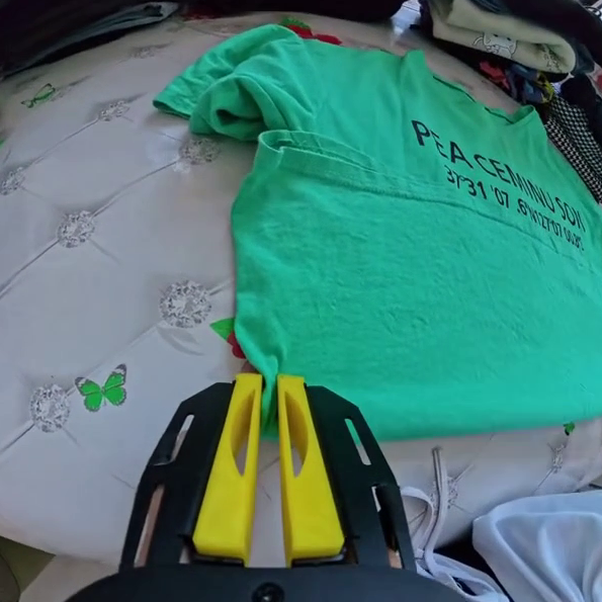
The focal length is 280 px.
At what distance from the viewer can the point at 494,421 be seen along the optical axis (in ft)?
0.769

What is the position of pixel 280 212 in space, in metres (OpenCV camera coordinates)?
(-0.018, -0.082, 0.264)

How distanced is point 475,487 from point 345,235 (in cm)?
29.4

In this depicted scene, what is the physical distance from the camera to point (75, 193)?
0.238m

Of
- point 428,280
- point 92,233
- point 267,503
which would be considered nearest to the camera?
point 267,503

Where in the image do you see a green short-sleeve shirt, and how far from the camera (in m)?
(413, 276), 0.281 m

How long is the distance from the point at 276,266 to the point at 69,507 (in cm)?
28.4

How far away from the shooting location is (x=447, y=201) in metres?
0.319

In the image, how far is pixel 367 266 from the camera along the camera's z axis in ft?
0.899

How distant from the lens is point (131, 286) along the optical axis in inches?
8.71

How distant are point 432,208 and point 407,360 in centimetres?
18.2

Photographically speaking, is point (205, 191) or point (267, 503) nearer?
point (267, 503)

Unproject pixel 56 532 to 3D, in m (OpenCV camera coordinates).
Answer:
(-0.222, 0.191, 0.132)

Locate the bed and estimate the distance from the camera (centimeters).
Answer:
(38, 307), 19.8 centimeters

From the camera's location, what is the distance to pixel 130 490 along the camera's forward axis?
16.4 centimetres

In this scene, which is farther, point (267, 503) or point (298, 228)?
point (298, 228)

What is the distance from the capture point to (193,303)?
0.748ft

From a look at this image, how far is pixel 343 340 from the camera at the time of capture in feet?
0.803

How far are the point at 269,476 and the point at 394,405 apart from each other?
11.8 centimetres
